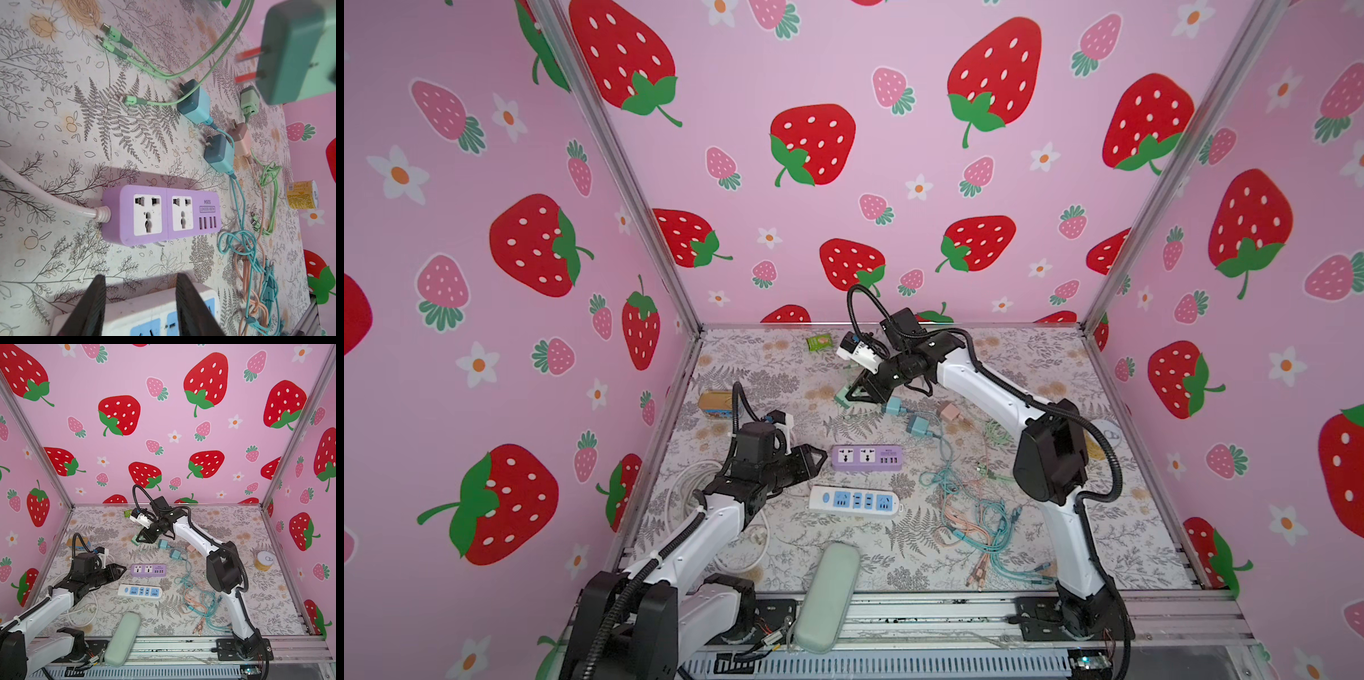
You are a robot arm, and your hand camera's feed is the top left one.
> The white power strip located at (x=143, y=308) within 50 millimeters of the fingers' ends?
no
